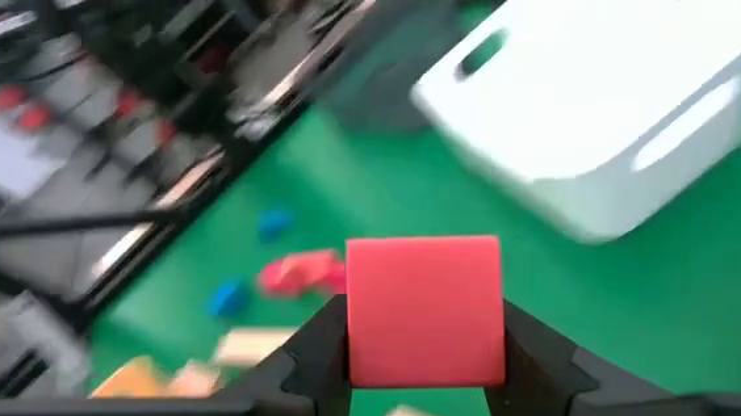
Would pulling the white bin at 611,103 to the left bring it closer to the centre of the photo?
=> yes
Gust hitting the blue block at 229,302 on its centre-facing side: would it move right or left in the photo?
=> left
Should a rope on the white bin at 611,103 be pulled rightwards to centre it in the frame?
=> no
